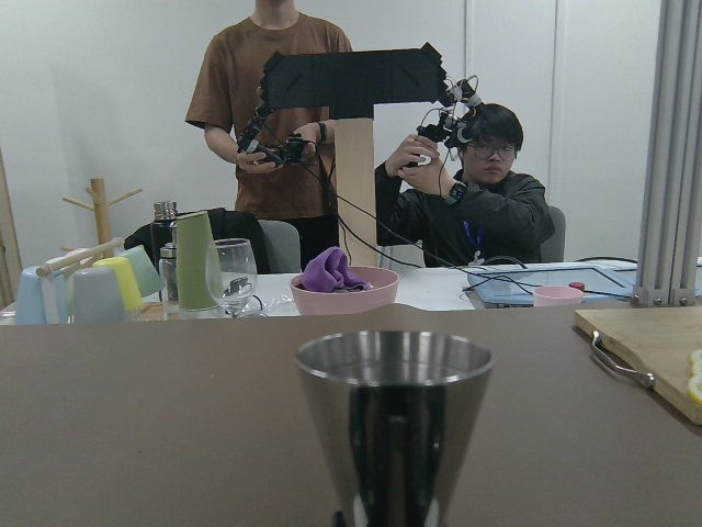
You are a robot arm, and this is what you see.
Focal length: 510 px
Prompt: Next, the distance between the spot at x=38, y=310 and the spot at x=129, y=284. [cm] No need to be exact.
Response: The distance separating the spot at x=38, y=310 and the spot at x=129, y=284 is roughly 14 centimeters.

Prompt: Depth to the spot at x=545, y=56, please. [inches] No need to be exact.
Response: In this image, the depth of the spot at x=545, y=56 is roughly 97 inches.

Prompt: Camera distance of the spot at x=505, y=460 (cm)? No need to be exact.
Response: The distance between the lens and the spot at x=505, y=460 is 36 centimeters.

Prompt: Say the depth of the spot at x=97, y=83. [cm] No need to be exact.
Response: From where the picture was taken, the spot at x=97, y=83 is about 245 centimeters away.

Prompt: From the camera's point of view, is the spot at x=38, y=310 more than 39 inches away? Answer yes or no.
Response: no

